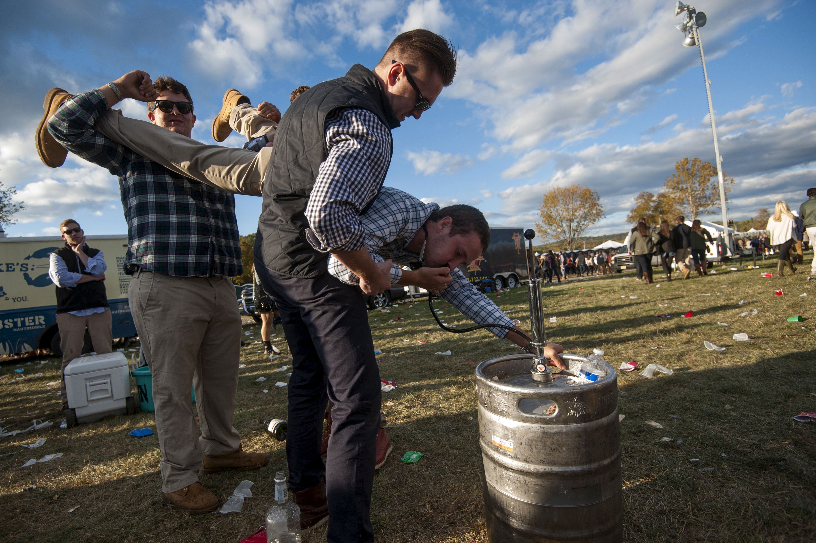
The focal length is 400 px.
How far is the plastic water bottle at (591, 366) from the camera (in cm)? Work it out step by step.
Opposite edges: (594, 348), (594, 381)
Physical span: about 14.2 cm
Span in pixels = 381 - 348 = 33 px
Depth = focal length * physical span / span in pixels = 400 * 14.2 / 33 = 172.1 cm
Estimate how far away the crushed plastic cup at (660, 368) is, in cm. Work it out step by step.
Opposite edges: (639, 374), (672, 370)
Physical span: about 32.1 cm
Span in pixels = sqrt((672 - 639)^2 + (374 - 370)^2) = 33 px
Depth = focal length * physical span / span in pixels = 400 * 32.1 / 33 = 389.1 cm
